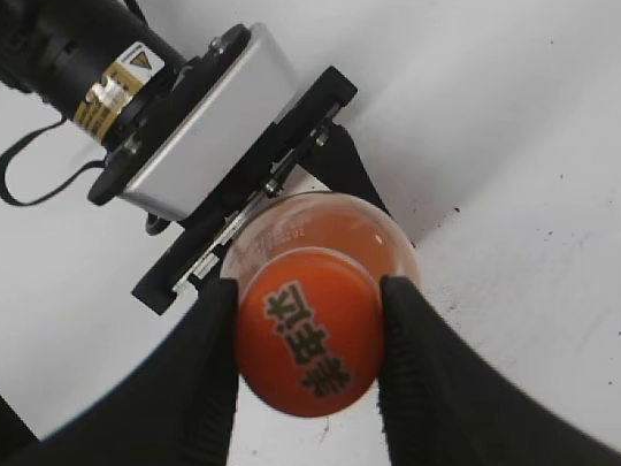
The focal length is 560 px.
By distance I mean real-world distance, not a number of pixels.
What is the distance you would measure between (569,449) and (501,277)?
0.28 metres

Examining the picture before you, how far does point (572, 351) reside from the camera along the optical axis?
0.33 m

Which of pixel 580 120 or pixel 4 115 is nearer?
pixel 580 120

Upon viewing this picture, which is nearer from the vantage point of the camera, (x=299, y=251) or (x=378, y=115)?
(x=299, y=251)

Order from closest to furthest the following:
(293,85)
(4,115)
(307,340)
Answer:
(307,340), (293,85), (4,115)

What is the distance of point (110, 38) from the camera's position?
235 millimetres

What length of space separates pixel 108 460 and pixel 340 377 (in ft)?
0.16

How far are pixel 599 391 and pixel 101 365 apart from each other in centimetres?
29.9

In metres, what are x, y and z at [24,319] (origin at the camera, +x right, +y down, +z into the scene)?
(-0.180, 0.054, 0.363)

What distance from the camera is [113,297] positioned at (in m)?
0.36

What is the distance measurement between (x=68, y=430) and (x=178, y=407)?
13mm

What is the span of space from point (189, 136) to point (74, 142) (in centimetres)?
20.8

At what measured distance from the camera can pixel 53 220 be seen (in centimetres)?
35.9

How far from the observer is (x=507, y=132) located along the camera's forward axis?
1.086 ft

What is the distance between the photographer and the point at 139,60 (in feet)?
0.78

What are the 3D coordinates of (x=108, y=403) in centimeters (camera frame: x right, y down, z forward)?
(-2.7, 2.3, 7.8)

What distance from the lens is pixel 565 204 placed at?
330 millimetres

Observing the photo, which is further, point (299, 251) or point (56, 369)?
point (56, 369)

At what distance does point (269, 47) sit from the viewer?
0.18m

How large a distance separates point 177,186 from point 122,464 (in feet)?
0.43

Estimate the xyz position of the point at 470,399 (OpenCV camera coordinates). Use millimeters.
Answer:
(21, 22, 76)

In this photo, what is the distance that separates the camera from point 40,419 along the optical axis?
364 millimetres

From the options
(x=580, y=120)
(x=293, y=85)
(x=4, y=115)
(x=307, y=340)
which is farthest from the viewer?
(x=4, y=115)
